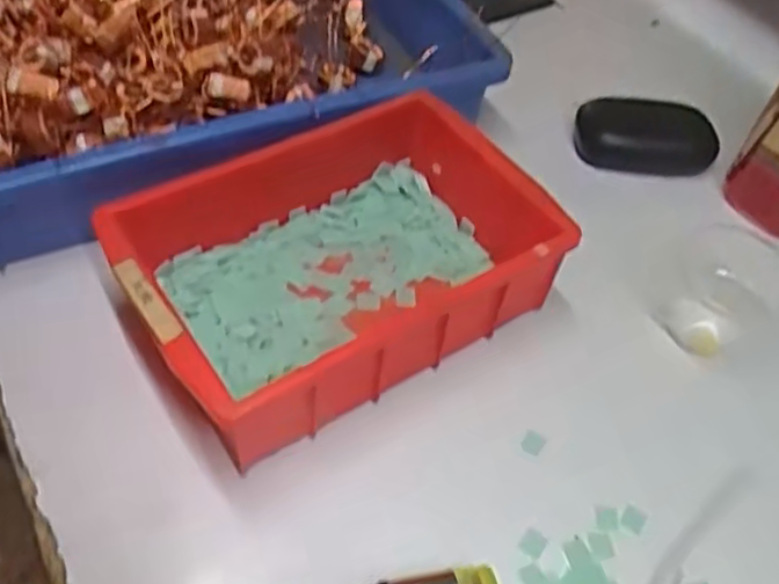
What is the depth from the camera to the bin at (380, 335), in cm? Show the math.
Edge pixels: (157, 351), (513, 159)
Physical size across the line of sight ≈ 20.2 cm
Size in pixels = √((513 - 157)² + (351 - 159)²) = 404 px
Focal length ≈ 770 px
Depth = focal length × physical size / size in pixels = 770 × 20.2 / 404 = 38.5 cm
